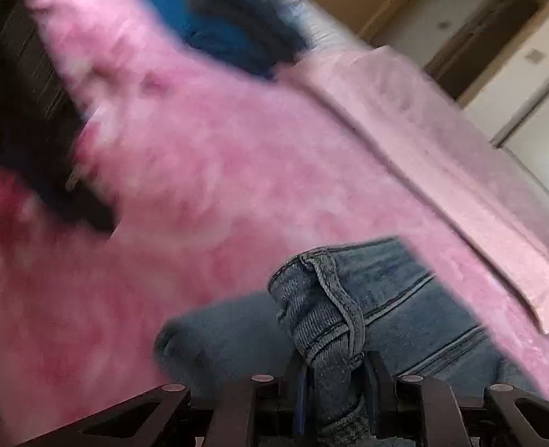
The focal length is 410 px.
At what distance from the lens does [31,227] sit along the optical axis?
195mm

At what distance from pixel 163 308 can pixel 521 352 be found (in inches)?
20.82

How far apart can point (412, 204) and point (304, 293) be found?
645 millimetres

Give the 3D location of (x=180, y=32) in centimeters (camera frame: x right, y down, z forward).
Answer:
(-16.0, -30.8, 60.1)

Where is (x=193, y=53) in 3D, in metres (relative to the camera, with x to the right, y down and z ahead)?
(-0.127, -0.253, 0.570)

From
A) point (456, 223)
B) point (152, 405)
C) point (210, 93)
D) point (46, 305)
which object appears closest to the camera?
point (152, 405)

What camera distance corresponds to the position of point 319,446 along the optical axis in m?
0.12

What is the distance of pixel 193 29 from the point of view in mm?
597

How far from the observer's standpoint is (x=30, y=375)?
0.14 meters

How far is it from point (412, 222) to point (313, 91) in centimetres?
34.8

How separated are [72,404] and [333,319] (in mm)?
113

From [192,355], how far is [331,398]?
5.8 cm

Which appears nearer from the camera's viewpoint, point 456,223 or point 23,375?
point 23,375

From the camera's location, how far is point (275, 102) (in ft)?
2.15

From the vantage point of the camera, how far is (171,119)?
1.144 ft

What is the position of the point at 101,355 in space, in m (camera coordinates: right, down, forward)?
(-0.080, 0.057, 0.168)

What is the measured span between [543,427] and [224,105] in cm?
45.3

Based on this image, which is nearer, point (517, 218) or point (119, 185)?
point (119, 185)

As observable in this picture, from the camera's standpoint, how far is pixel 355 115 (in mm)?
843

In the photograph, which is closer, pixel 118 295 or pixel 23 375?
pixel 23 375

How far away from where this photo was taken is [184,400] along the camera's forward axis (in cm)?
8.4

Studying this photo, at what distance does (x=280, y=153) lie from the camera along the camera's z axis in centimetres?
45.8

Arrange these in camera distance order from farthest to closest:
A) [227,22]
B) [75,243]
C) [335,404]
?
[227,22], [75,243], [335,404]
